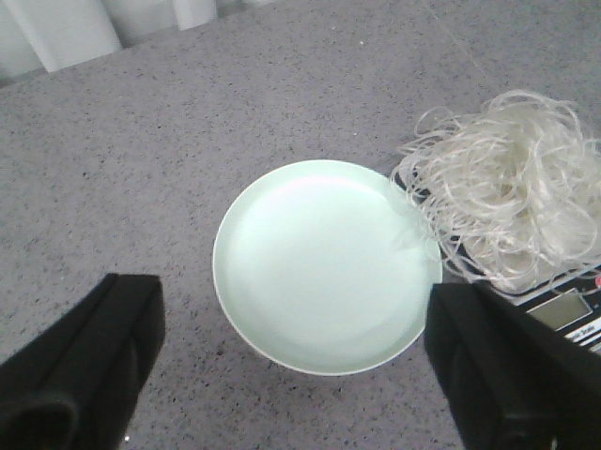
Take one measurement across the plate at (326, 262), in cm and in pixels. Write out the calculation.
Physical span ≈ 18.1 cm
Edges: (290, 367), (360, 165)
Apparent span = √((360 - 290)² + (367 - 165)²) = 214 px
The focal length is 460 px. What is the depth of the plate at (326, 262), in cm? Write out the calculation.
Depth = focal length × physical span / apparent span = 460 × 18.1 / 214 = 38.9 cm
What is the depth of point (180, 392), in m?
0.345
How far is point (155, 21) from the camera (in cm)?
51.5
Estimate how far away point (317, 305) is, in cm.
37.2
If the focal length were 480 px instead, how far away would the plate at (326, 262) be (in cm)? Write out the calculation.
Depth = focal length × physical span / apparent span = 480 × 18.1 / 214 = 40.6 cm
